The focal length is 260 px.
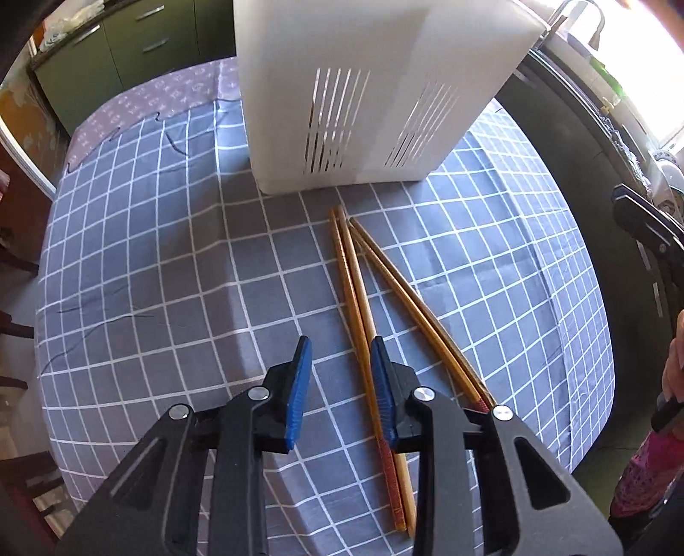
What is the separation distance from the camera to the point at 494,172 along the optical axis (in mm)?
221

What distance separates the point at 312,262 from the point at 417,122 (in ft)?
0.344

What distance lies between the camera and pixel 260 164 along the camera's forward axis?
0.444 feet

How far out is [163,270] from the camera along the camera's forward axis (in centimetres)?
14.2

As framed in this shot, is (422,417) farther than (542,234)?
No

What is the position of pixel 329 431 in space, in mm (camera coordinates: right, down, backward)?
(-6, 87, -134)

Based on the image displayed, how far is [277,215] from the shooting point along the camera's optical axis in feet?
0.545

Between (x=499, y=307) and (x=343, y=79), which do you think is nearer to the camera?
(x=343, y=79)

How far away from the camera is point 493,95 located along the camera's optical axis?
10.3cm

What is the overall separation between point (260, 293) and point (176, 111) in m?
0.208

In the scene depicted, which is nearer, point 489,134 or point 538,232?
point 538,232

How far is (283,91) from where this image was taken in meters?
0.089

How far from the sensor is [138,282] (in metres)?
0.136

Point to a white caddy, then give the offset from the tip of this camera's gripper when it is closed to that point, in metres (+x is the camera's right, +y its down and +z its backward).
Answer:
[364,94], offset (0.012, -0.121, 0.031)

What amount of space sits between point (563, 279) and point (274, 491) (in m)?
0.318

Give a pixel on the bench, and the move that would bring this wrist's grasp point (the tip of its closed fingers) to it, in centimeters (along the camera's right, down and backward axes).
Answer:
[150, 265], offset (-12.5, -4.4, -1.0)

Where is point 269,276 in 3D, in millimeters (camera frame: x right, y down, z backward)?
(-42, -2, -154)

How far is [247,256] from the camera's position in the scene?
0.155 m

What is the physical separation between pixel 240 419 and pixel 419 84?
153 mm
